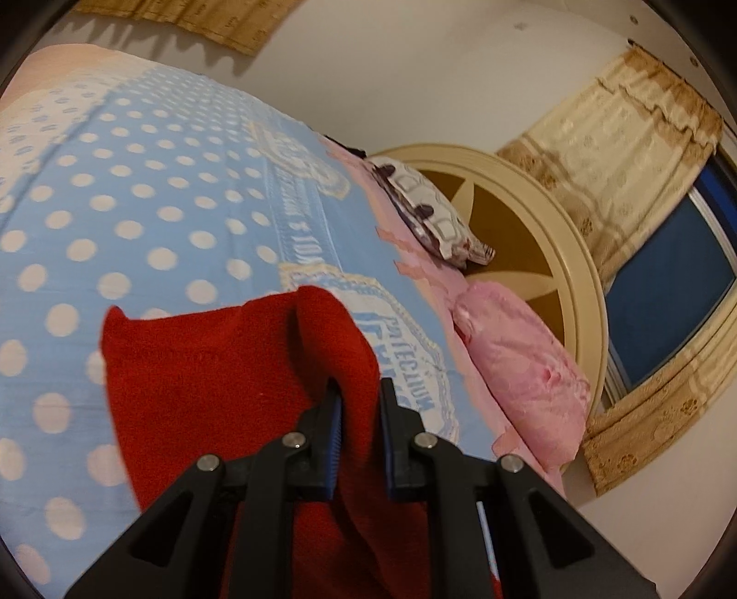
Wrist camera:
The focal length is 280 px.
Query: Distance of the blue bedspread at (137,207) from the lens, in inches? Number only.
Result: 8.6
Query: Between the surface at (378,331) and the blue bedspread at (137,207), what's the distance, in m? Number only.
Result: 0.359
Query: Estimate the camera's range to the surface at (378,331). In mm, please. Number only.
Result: 411
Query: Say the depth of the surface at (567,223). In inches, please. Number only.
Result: 32.6
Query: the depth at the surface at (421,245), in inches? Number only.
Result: 34.8
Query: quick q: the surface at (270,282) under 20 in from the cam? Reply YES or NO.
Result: YES
